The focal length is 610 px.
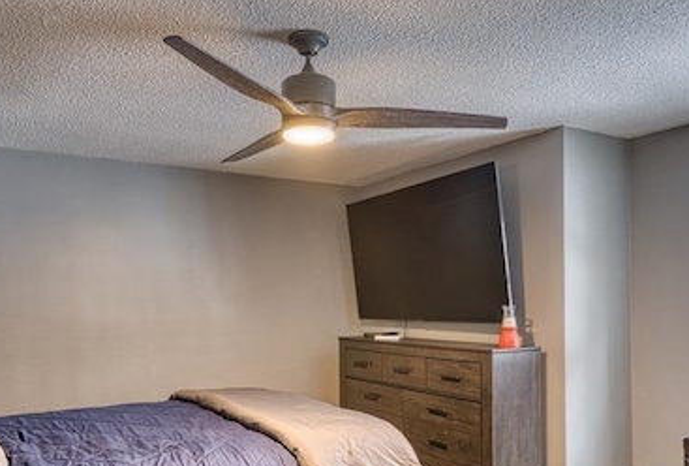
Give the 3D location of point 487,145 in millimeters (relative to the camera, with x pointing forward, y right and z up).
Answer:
(3915, 872, 524)

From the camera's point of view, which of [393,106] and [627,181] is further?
[627,181]

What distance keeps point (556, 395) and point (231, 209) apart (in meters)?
2.54

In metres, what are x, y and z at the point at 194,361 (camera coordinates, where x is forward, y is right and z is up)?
(4.24, -1.08, -0.92)

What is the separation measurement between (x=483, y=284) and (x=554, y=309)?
454mm

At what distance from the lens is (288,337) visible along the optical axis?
464 cm

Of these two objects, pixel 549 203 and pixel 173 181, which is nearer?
pixel 549 203

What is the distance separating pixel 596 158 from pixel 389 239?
145cm

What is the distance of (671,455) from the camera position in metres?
3.47

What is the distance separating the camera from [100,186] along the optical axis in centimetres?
403

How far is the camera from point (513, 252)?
376 centimetres

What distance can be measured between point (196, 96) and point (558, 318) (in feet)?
7.38

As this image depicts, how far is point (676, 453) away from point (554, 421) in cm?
71

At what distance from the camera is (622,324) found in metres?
3.70

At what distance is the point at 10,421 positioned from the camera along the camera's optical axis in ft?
9.21

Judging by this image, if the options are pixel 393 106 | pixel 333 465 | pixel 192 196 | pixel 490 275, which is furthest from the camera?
pixel 192 196

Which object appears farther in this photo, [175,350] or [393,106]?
[175,350]

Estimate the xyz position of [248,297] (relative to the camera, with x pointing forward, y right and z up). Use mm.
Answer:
(4518, -722, -492)

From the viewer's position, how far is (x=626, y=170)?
3.81 meters

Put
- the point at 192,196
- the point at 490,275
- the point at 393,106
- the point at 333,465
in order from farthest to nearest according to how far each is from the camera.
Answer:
the point at 192,196 → the point at 490,275 → the point at 393,106 → the point at 333,465

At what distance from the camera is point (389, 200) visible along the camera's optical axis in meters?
4.42

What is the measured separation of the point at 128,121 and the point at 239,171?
135cm

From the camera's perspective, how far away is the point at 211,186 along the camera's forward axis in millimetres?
4449
